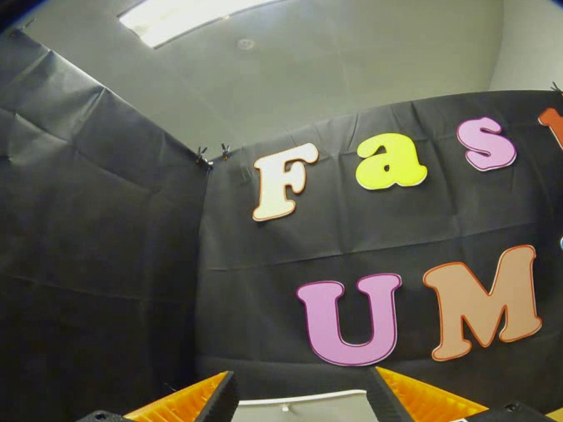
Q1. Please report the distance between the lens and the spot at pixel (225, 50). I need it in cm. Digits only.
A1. 161.3

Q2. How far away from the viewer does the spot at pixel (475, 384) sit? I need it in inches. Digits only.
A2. 16.0

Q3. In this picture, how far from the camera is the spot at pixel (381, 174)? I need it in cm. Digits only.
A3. 78.8

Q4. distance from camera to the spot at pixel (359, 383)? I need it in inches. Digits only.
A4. 22.0

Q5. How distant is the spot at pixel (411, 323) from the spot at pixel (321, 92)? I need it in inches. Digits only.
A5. 80.6

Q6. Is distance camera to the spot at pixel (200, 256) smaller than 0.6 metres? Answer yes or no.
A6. no

